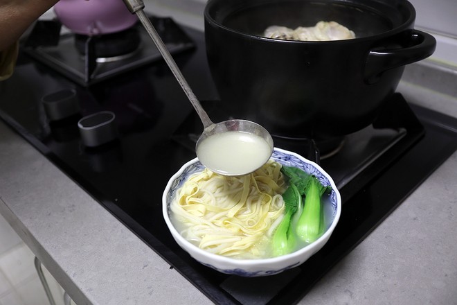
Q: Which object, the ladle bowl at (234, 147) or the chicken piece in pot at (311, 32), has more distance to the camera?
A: the chicken piece in pot
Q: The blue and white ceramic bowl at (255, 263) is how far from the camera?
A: around 618 mm
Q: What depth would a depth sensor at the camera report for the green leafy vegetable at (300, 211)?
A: around 703 mm
